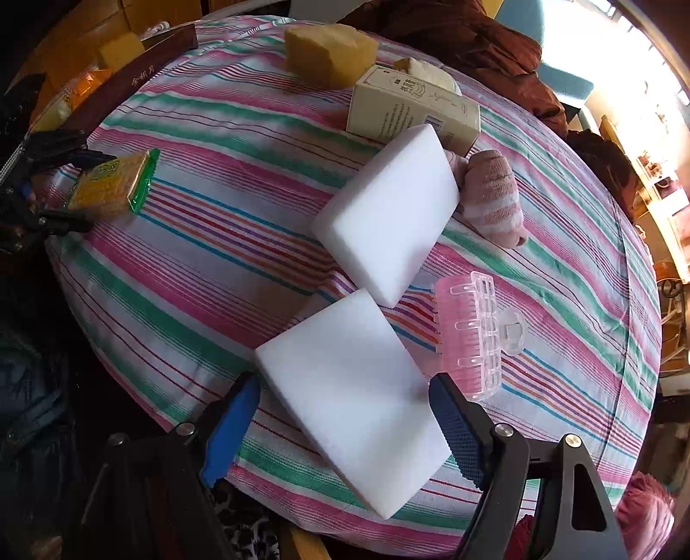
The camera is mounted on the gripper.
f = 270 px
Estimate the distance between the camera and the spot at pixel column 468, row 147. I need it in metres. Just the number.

0.163

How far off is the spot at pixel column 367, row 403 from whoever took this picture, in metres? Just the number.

0.110

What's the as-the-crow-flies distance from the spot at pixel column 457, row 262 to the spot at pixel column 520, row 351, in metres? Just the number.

0.080

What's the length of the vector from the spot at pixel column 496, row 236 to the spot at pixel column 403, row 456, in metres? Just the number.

0.157

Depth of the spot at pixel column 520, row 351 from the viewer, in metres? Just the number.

0.158

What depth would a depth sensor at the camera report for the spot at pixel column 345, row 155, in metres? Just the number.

0.181

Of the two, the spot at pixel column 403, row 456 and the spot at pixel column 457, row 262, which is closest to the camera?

spot at pixel column 403, row 456

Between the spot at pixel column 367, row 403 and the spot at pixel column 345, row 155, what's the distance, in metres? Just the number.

0.173

